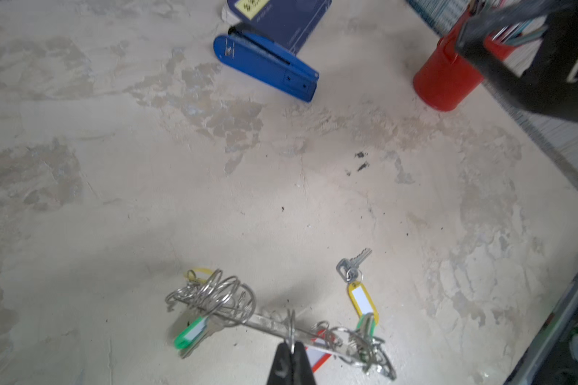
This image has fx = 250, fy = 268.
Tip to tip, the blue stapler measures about 147 millimetres.
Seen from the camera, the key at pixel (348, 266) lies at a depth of 293 millimetres.
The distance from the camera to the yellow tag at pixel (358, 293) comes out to 281 millimetres.
